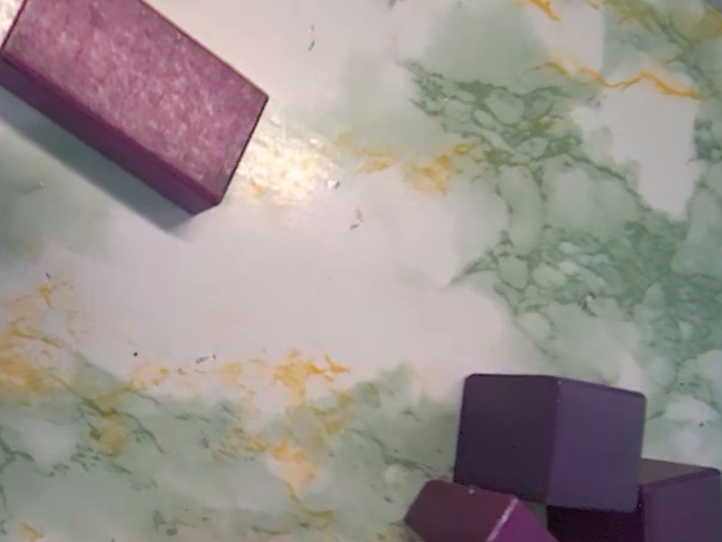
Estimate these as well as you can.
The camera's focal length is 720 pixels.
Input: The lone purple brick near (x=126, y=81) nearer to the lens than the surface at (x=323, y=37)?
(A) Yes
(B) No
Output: A
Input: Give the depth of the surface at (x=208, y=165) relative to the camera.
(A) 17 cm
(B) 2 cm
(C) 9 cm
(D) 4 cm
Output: A
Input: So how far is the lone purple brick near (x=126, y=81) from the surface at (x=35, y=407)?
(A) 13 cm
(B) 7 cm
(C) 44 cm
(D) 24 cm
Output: B
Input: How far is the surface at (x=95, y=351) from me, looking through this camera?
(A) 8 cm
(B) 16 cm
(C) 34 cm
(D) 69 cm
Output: B
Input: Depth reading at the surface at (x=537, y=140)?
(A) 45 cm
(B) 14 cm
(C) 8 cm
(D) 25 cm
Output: D
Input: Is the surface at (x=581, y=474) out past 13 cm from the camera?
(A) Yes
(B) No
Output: A
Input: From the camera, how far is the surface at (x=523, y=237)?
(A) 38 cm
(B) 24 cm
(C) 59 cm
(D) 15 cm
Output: B
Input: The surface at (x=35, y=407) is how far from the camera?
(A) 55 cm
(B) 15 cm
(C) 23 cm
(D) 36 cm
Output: B
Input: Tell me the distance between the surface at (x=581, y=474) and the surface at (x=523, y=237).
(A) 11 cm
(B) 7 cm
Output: B
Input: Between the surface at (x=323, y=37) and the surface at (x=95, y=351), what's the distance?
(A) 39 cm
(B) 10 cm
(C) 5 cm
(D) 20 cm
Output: B
